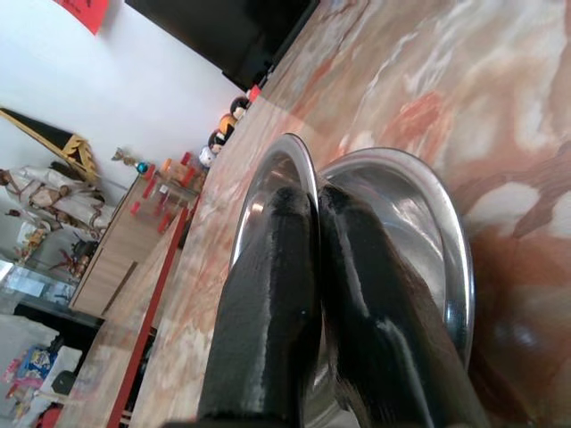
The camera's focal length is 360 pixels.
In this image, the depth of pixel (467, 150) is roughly 0.191 m.
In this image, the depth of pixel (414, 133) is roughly 0.238 m.
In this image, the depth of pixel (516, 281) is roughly 0.131 m.
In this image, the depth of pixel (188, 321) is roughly 0.501 m.
